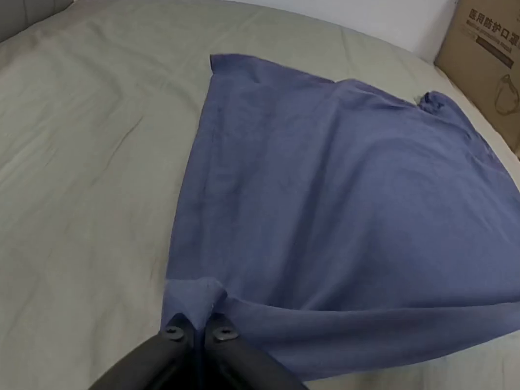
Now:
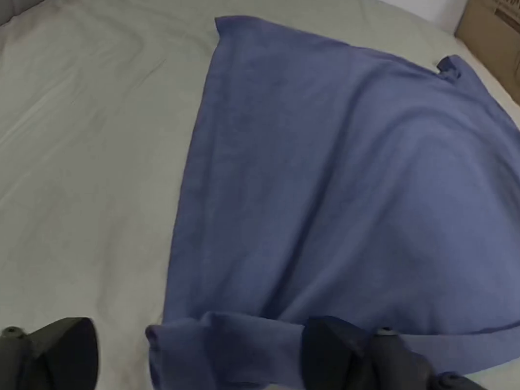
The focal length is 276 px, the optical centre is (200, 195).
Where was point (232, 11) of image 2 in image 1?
[220, 51]
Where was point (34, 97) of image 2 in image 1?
[7, 153]
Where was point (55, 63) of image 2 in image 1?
[30, 111]
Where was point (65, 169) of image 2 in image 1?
[42, 249]
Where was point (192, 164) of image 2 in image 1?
[175, 248]
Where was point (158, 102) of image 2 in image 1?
[138, 168]
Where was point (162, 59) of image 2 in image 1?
[142, 113]
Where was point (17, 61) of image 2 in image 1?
out of view
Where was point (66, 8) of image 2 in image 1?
[44, 42]
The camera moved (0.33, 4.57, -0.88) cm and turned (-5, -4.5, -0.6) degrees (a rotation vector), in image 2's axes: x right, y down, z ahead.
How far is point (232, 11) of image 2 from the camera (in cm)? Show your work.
In image 1: (220, 51)
Lens distortion: too large to triangulate
Depth by eye ≈ 43.4 cm
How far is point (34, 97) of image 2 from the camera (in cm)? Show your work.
In image 1: (7, 153)
Lens distortion: too large to triangulate
Depth by eye ≈ 28.0 cm
